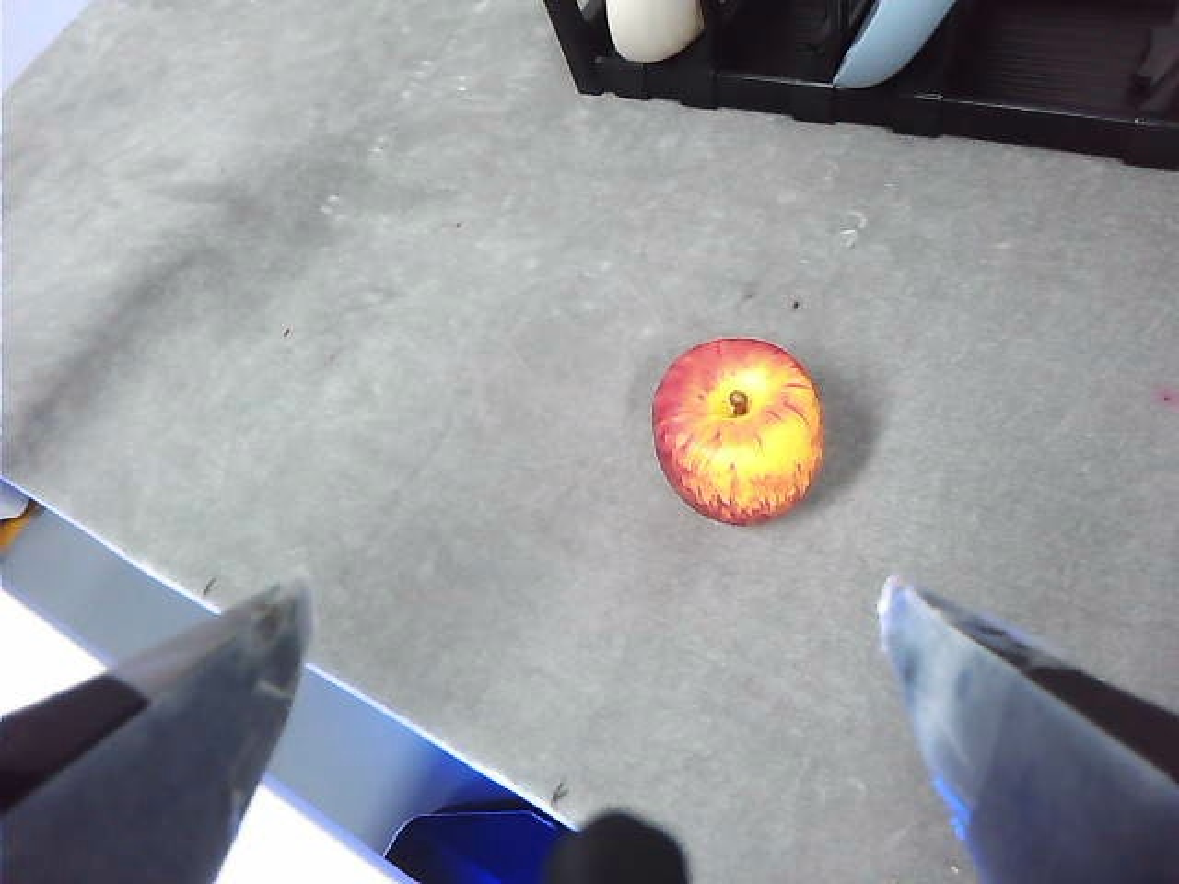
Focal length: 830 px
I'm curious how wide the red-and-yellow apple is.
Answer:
6.6 centimetres
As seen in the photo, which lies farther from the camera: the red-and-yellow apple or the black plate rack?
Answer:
the black plate rack
